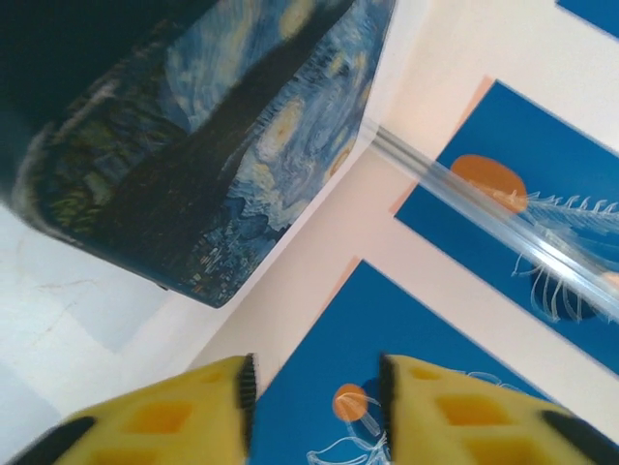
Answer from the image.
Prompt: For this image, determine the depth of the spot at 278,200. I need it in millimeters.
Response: 168

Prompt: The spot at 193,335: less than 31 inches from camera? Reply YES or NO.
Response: YES

